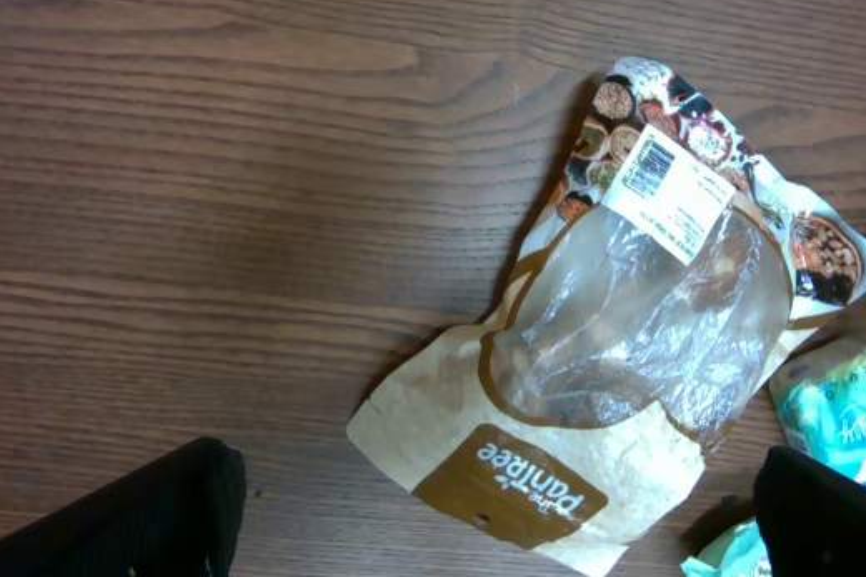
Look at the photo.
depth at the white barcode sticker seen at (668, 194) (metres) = 0.221
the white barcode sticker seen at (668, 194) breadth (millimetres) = 46
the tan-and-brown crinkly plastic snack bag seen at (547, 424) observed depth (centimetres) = 22.4
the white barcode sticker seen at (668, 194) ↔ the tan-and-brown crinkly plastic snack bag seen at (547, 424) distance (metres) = 0.107
